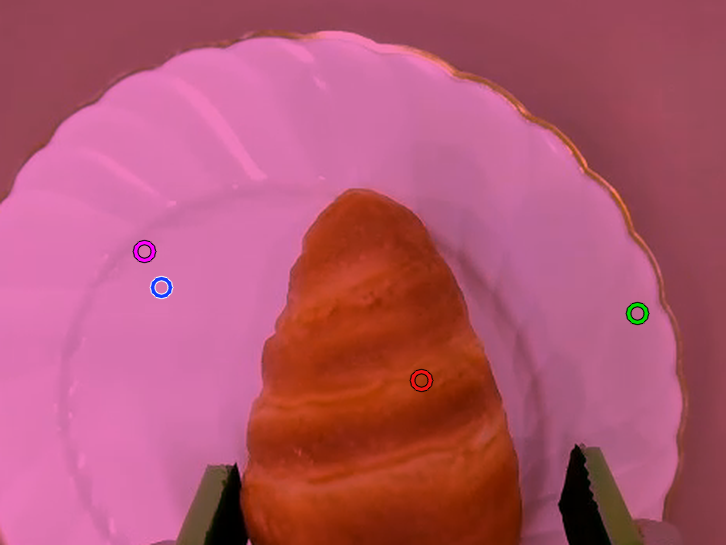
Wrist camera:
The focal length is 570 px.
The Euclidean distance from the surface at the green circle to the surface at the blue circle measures 0.13 m.
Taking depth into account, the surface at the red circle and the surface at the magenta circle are 0.08 m apart.
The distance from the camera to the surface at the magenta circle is 0.15 m.
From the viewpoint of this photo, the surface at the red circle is 0.12 m away.
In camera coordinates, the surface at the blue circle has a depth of 0.15 m.
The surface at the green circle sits 0.13 m from the camera.
